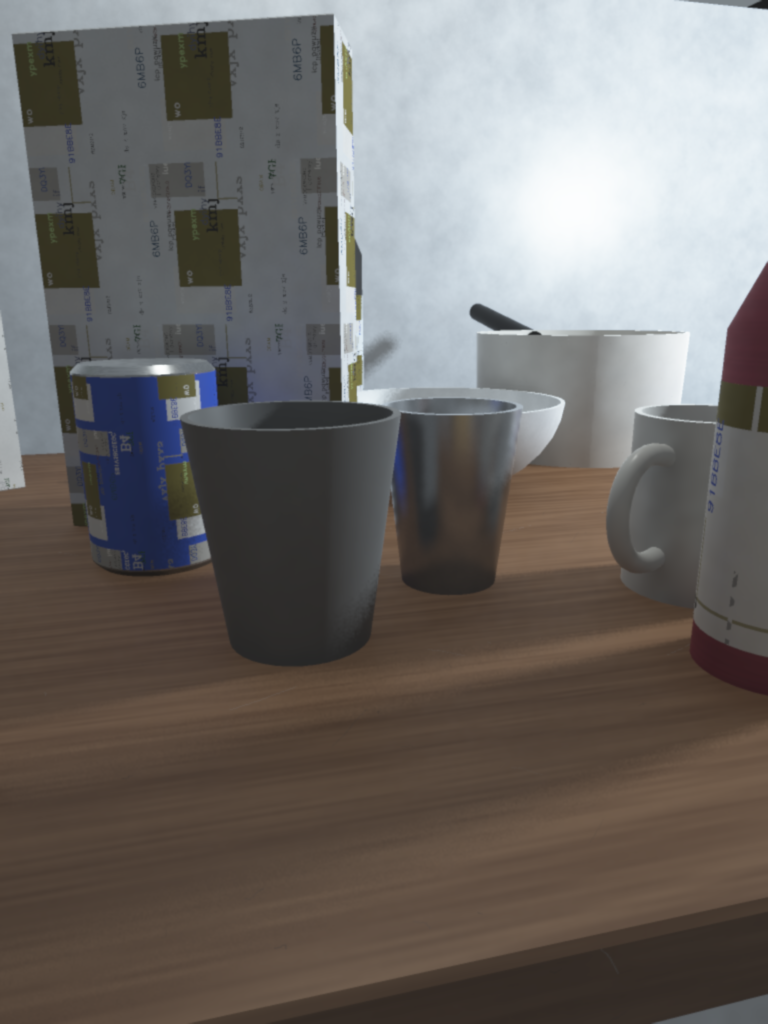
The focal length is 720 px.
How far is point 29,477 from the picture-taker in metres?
0.619

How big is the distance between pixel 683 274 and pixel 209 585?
1.012m

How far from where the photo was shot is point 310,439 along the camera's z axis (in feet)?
0.819

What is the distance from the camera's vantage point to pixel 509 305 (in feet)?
3.490

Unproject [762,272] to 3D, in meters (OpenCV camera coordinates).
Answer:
(0.132, -0.083, 0.251)

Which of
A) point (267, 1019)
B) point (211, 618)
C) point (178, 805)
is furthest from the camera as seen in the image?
point (211, 618)

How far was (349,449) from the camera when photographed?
0.845 feet

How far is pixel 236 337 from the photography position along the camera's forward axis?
1.402ft

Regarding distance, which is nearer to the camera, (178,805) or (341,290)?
(178,805)

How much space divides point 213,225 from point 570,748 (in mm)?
339

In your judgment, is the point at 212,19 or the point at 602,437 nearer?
the point at 602,437

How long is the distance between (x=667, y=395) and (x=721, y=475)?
41.5cm

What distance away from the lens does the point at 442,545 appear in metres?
0.346

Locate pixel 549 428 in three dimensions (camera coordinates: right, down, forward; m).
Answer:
(0.122, -0.061, 0.531)

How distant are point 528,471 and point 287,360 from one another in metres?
0.279

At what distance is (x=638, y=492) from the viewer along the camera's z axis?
0.349m

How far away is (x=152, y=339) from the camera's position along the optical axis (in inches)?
17.11
